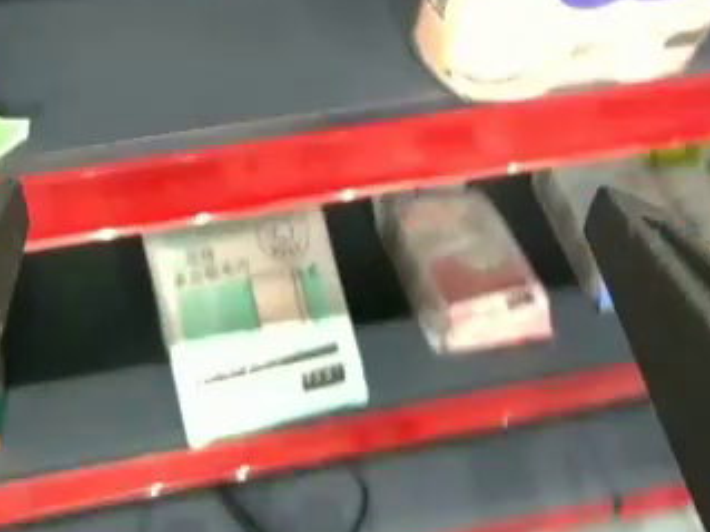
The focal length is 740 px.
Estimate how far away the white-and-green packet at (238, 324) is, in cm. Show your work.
Actual size ≈ 17.1 cm
Edge pixels: (165, 342), (343, 301)
Apparent size = √((343 − 165)² + (342 − 301)²) = 183 px
Distance = focal length × actual size ÷ apparent size = 740 × 17.1 ÷ 183 = 69.1 cm
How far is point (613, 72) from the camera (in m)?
0.379
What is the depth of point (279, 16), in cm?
42.8
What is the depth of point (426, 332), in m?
0.753
